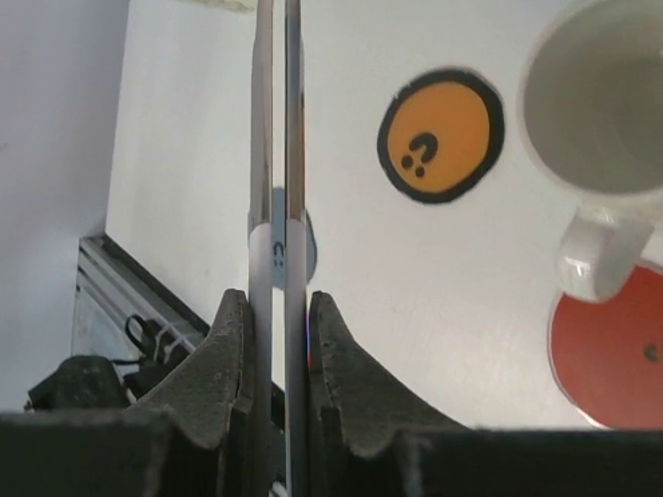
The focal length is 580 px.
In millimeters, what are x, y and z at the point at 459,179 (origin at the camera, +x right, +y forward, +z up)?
(77, 355, 42)

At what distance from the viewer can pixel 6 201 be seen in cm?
68.9

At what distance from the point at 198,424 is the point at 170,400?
0.012 m

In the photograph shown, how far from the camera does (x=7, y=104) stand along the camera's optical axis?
0.646 meters

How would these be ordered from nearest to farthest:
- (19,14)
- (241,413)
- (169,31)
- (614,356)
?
(241,413), (614,356), (169,31), (19,14)

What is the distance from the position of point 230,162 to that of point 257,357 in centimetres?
42.9

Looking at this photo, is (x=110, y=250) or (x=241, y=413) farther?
(x=110, y=250)

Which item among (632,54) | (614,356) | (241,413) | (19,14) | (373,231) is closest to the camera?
(241,413)

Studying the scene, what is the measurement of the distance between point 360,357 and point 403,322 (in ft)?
0.982

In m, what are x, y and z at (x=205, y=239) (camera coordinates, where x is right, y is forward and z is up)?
(-0.124, 0.558, 0.009)

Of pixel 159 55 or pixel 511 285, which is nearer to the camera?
pixel 511 285

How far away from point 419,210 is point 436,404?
0.126 meters

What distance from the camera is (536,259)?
12.82 inches

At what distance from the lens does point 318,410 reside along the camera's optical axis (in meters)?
0.081

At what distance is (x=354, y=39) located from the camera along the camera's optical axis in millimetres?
404

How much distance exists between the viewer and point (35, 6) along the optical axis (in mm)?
624

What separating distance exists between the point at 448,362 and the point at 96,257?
1.743 feet

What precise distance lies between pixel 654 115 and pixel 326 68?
22.7 centimetres

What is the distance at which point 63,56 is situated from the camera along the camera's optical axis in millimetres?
667

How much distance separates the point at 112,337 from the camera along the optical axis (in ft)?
2.345

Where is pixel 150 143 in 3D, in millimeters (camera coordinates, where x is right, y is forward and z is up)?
(-200, 621, 116)

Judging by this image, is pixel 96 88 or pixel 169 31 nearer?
pixel 169 31

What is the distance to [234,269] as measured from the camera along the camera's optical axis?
0.528 metres
